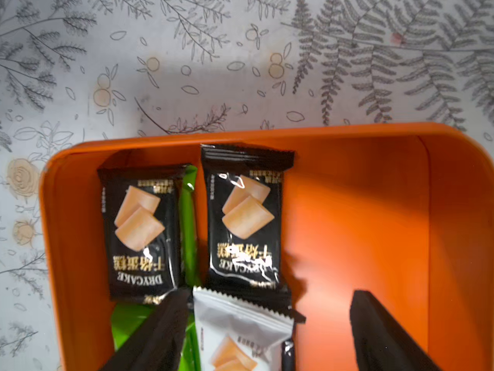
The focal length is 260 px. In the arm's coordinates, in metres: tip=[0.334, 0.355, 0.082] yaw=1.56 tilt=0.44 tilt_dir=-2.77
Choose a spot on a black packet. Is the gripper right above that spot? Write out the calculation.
Black packet: pixel (244, 218)
Spot straight below the gripper: (288, 241)
Gap right in the picture ≈ -0.022 m
Gap up in the picture ≈ 0.017 m
Picture right, in the arm's axes = (cos(yaw), sin(yaw)) = (cos(1.56), sin(1.56)) = (0.011, 1.000)
Picture up, in the arm's axes = (-sin(yaw), cos(yaw)) = (-1.000, 0.011)
Move = gap right · picture right + gap up · picture up = -0.022 · (0.011, 1.000) + 0.017 · (-1.000, 0.011) = (-0.017, -0.022) m
New position = tip + move = (0.334, 0.355) + (-0.017, -0.022) = (0.317, 0.333) m
Distance to move = √((-0.017)² + (-0.022)²) = 0.028 m
Lined up (within 0.02 m)? 0.028 ≥ 0.02, so no
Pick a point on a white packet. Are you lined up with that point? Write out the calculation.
White packet: pixel (243, 342)
Spot straight below the gripper: (288, 241)
Gap right in the picture ≈ -0.019 m
Gap up in the picture ≈ -0.038 m
Picture right, in the arm's axes = (cos(yaw), sin(yaw)) = (cos(1.56), sin(1.56)) = (0.011, 1.000)
Picture up, in the arm's axes = (-sin(yaw), cos(yaw)) = (-1.000, 0.011)
Move = gap right · picture right + gap up · picture up = -0.019 · (0.011, 1.000) + (-0.038) · (-1.000, 0.011) = (0.038, -0.019) m
New position = tip + move = (0.334, 0.355) + (0.038, -0.019) = (0.372, 0.336) m
Distance to move = √(0.038² + (-0.019)²) = 0.042 m
Lined up (within 0.02 m)? 0.042 ≥ 0.02, so no
